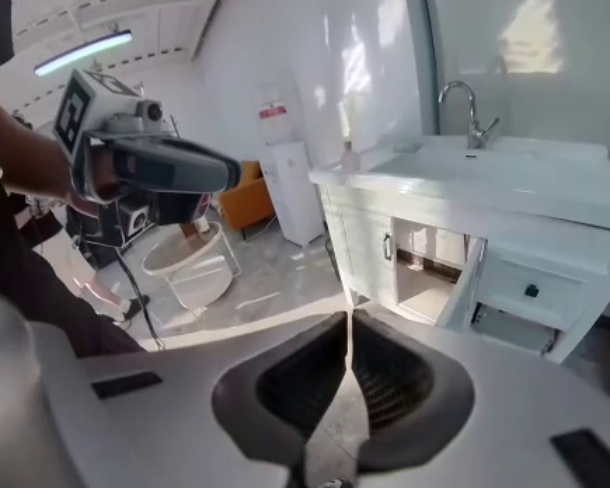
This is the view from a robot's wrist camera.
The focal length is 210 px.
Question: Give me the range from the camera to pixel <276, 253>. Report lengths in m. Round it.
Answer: ~1.85 m.

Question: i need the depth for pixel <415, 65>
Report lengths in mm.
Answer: ~598 mm.

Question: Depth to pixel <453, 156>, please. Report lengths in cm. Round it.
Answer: ~60 cm.

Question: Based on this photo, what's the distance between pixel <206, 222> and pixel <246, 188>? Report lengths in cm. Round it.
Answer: ~66 cm.

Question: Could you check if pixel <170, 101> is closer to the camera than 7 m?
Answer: Yes.

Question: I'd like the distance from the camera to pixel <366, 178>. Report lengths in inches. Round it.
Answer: ~22 in.

